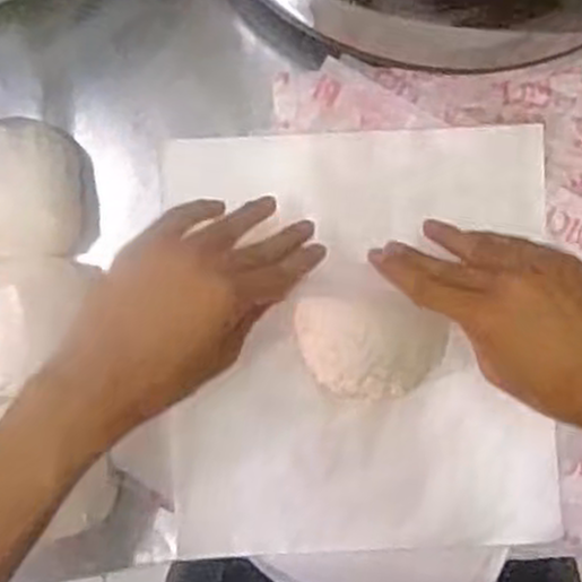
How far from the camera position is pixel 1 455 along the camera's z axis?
0.416 m

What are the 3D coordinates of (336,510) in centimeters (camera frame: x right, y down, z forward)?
(3.0, 14.4, 58.2)

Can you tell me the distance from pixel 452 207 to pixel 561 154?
7.8cm

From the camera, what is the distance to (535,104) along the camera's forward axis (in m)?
0.580

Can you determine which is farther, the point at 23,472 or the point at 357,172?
the point at 357,172

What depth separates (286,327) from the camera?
1.922 feet

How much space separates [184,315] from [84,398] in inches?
2.42

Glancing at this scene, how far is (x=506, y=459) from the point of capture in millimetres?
565

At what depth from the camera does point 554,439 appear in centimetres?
56.5

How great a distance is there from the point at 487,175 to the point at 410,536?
23.7 cm

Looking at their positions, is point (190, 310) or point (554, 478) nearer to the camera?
point (190, 310)

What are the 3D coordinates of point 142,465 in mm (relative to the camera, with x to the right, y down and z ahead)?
(-95, 114, 592)

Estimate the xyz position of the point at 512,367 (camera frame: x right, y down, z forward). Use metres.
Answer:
(0.116, 0.040, 0.461)

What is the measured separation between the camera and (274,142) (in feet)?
1.916

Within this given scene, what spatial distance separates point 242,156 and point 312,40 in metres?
0.084

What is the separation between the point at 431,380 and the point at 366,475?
75 millimetres

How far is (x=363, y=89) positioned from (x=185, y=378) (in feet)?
0.756

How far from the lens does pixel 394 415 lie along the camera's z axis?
22.91 inches

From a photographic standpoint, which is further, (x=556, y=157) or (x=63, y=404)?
(x=556, y=157)

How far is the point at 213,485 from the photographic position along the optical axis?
584 mm

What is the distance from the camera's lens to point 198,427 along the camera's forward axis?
58.7 centimetres
